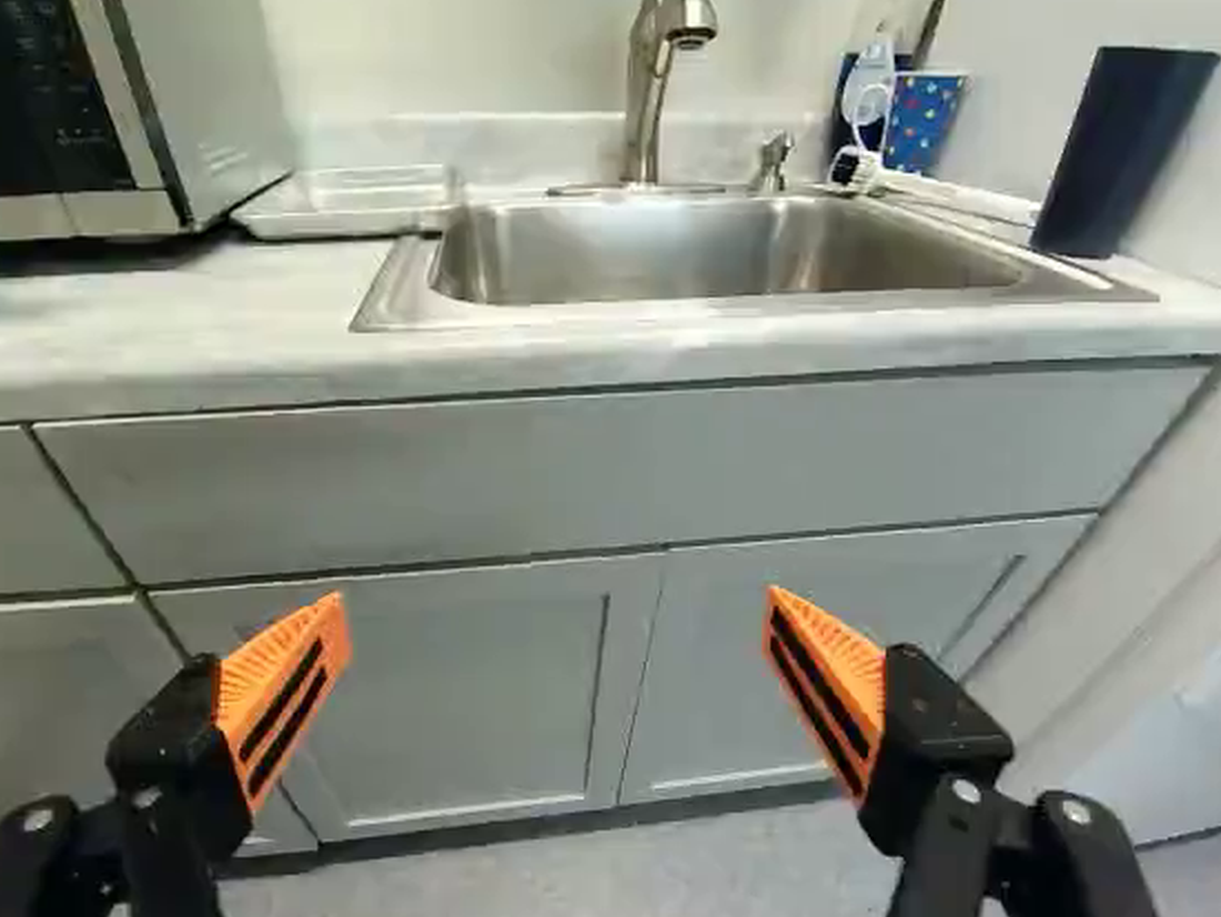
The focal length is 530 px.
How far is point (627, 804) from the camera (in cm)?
87.2
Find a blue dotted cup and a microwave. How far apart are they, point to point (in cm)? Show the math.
Blue dotted cup: pixel (926, 96), depth ≈ 66.5 cm
Microwave: pixel (114, 43), depth ≈ 37.3 cm
Offset across the image ≈ 81.9 cm
Depth offset = 66.5 − 37.3 = 29.2 cm
Distance = √(offset across the image² + depth offset²) = √(81.9² + 29.2²) = 86.9 cm
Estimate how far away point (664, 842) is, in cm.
83.0
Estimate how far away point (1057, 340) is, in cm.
39.1
